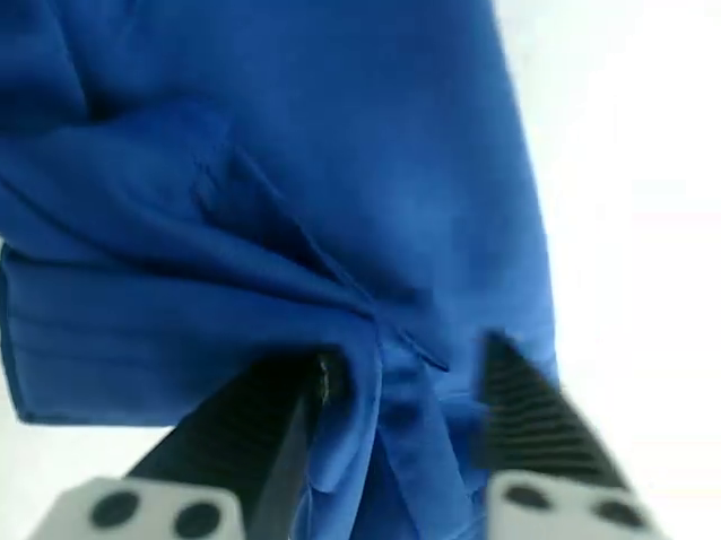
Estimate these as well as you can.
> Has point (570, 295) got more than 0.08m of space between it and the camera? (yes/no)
Yes
